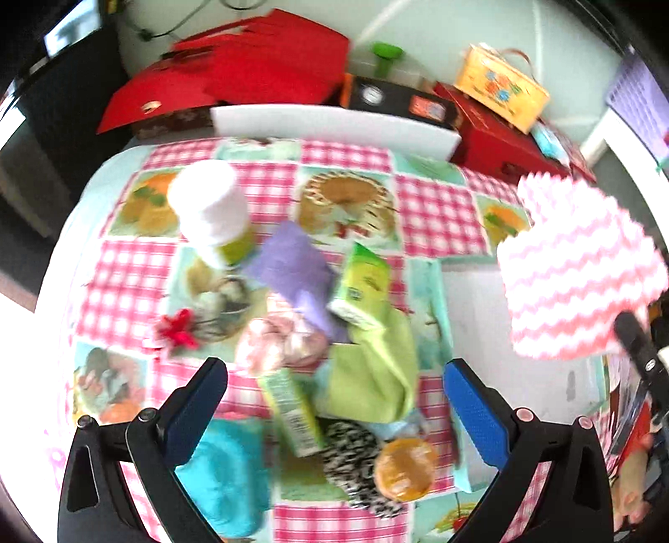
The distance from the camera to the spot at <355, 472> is 152 mm.
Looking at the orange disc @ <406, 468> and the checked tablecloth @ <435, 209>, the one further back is the checked tablecloth.
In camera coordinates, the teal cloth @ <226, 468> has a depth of 101 mm.
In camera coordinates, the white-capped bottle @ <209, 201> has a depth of 148 mm.
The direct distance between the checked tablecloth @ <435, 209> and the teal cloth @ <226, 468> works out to 330 mm.
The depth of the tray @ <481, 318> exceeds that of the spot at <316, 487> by 71 mm.
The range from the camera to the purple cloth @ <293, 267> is 185 mm.
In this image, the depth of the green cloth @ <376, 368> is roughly 186 mm.
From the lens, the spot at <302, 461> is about 177 mm away.
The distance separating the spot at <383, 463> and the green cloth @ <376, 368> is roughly 73 mm.
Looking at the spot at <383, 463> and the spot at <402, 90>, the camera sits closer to the spot at <383, 463>.
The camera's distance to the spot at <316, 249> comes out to 209 mm.
